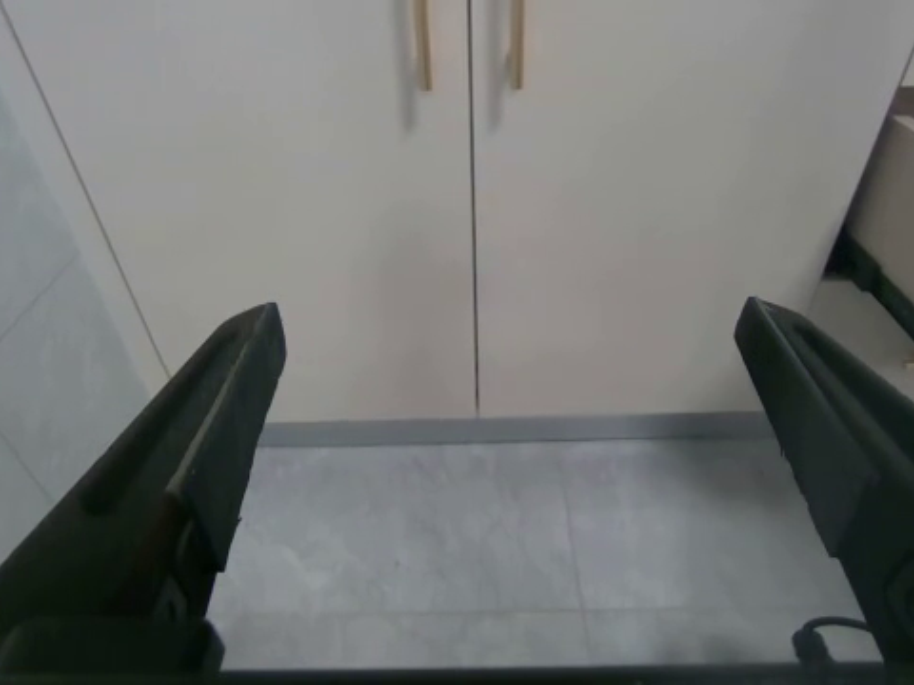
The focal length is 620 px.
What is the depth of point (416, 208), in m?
0.68
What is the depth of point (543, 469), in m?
0.98
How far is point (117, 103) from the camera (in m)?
0.60
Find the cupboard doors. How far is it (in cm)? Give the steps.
Location: (623, 193)
Edges: (475, 208), (846, 208)
Apparent size = 846 − 475 = 371 px
Actual size ≈ 40.8 cm
Depth = focal length × actual size ÷ apparent size = 620 × 40.8 ÷ 371 = 68.2 cm
